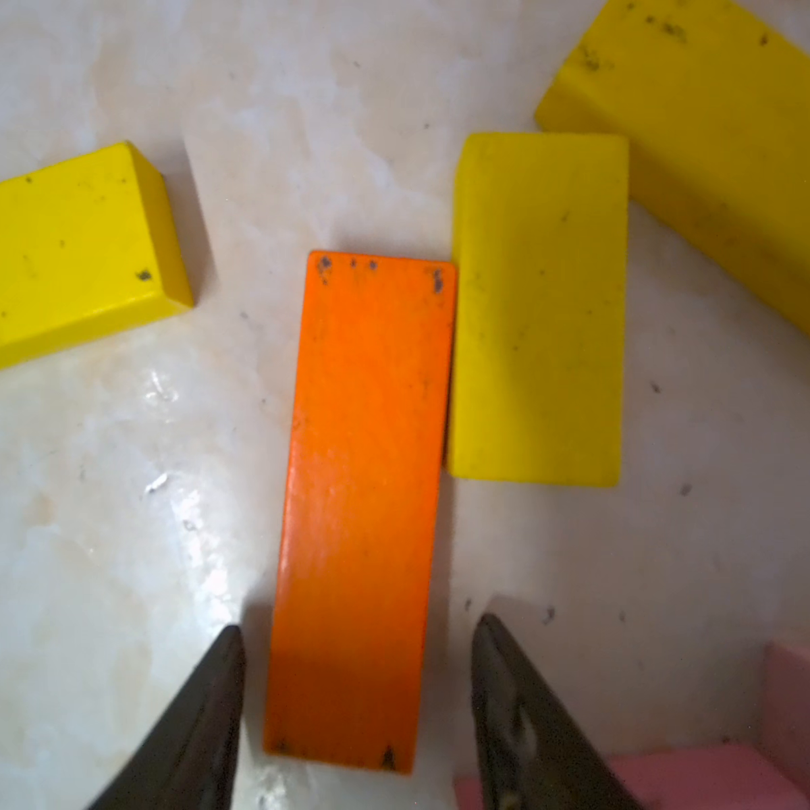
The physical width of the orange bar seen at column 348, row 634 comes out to 2.9 centimetres.
